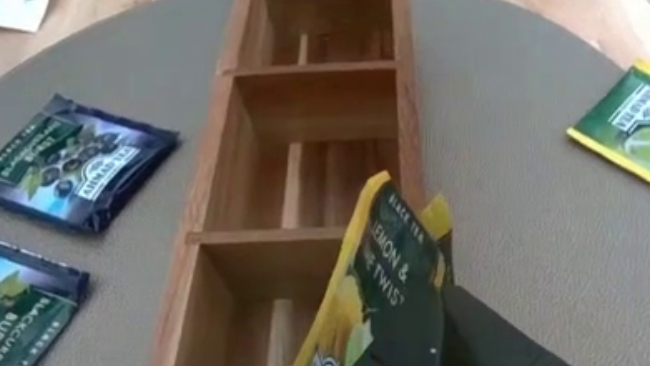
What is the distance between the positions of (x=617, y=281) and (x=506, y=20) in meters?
0.165

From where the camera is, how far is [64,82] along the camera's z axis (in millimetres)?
308

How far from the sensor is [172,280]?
0.164 meters

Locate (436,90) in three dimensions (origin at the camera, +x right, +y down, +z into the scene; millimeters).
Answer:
(56, -46, 269)

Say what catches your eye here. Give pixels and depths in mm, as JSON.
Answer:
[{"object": "yellow-green tea packet", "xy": [363, 270], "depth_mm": 132}]

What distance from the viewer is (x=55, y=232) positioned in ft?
0.801

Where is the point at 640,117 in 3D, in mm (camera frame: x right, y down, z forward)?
(144, -30, 232)

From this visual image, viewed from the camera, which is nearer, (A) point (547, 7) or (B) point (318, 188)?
(B) point (318, 188)

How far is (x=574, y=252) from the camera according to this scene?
0.664ft

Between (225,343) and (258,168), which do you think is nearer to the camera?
(225,343)

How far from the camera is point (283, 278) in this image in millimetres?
185

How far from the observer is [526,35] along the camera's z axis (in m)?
0.286

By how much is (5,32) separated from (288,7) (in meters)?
0.180

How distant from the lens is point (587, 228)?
0.208 m

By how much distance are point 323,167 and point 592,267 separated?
0.388ft

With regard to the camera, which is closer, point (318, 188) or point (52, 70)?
point (318, 188)

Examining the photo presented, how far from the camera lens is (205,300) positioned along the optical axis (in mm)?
170

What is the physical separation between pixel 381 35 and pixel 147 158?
0.430ft
